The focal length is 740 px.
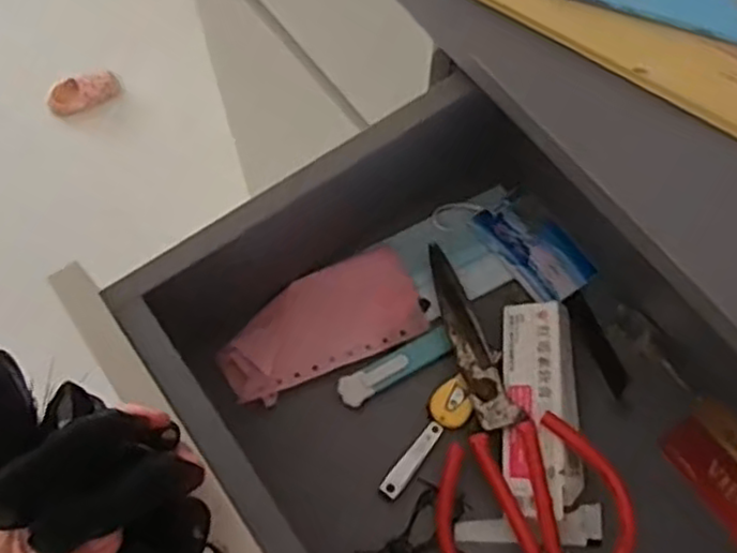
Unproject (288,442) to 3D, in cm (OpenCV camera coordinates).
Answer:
(-5.1, 10.7, 47.6)

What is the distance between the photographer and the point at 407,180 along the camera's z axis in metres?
0.49

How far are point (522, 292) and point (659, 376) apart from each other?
104 millimetres

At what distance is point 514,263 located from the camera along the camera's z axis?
0.52 metres

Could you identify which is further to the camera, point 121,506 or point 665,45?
point 665,45

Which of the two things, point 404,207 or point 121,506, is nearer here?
point 121,506

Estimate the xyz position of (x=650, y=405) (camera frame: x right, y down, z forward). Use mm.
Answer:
(183, 84, 479)

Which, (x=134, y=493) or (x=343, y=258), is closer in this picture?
(x=134, y=493)

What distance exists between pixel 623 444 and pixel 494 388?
9.2cm

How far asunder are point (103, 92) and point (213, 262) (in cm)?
135.1

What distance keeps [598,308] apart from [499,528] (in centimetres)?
16.7

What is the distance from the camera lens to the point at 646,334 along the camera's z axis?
19.38 inches

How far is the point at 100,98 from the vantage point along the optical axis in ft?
5.29

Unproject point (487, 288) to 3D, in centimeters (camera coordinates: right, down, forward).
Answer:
(8.3, 0.9, 51.2)

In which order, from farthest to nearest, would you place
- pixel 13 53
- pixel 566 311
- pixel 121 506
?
1. pixel 13 53
2. pixel 566 311
3. pixel 121 506

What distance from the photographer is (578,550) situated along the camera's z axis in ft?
1.47

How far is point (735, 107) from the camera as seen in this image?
1.350 feet

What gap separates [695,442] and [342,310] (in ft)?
0.80

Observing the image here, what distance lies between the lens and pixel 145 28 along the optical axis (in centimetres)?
205.4

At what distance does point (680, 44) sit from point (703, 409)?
8.99 inches

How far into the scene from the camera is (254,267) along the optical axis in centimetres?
45.0

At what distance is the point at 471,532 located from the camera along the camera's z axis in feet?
1.47

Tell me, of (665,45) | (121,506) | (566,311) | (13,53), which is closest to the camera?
(121,506)
